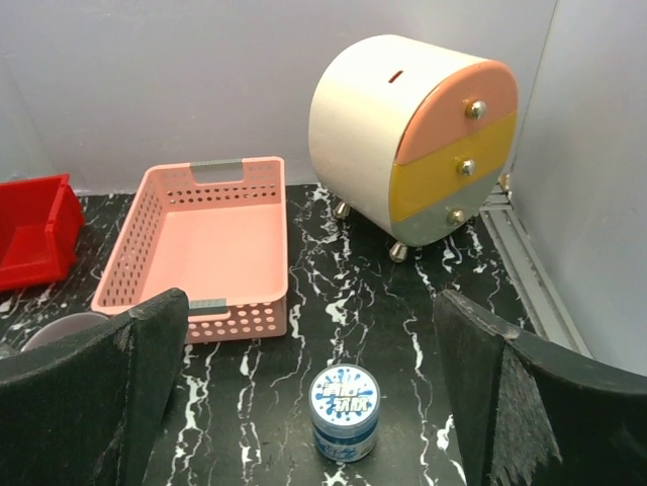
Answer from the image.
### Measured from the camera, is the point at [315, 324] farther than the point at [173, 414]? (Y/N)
Y

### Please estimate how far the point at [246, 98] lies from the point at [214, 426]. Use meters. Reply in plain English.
The point at [214, 426] lies at a distance from the point at [246, 98] of about 0.483 m.

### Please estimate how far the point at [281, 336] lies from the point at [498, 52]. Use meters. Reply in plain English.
The point at [498, 52] lies at a distance from the point at [281, 336] of about 0.513 m.

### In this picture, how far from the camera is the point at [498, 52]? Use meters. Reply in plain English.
The camera is separated from the point at [498, 52] by 0.641 m.

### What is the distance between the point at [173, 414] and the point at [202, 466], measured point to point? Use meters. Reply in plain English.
Measured point to point, the point at [173, 414] and the point at [202, 466] are 0.068 m apart.

